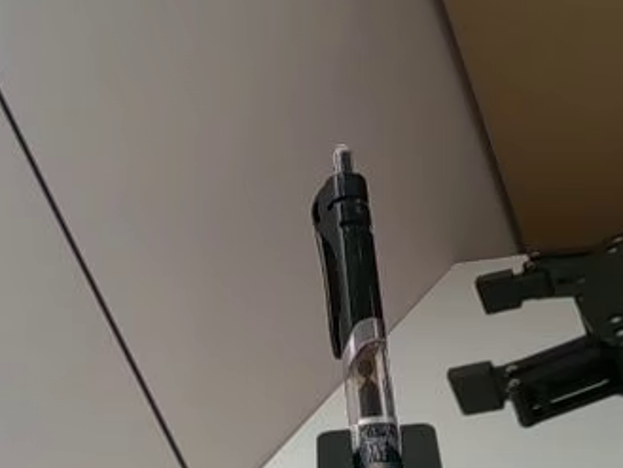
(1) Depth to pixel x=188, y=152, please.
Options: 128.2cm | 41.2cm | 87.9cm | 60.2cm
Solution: 60.2cm
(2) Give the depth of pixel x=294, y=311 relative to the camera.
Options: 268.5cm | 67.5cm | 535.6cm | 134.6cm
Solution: 67.5cm
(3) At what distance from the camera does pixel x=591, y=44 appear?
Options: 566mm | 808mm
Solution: 808mm
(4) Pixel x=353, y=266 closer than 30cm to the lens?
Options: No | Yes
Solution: Yes
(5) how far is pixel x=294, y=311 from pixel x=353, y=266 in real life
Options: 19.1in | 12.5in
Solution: 19.1in
